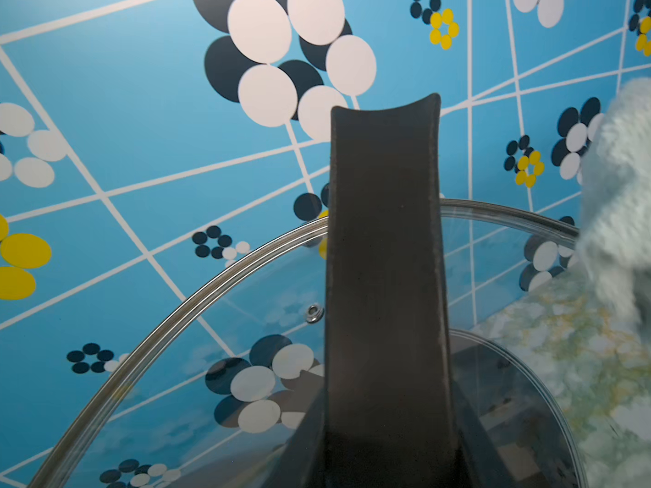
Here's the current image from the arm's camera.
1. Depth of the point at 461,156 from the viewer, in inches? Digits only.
15
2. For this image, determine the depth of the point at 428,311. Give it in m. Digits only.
0.08
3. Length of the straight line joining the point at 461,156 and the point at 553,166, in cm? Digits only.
17
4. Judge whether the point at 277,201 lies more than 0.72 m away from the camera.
No.
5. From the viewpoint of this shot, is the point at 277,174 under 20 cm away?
No.
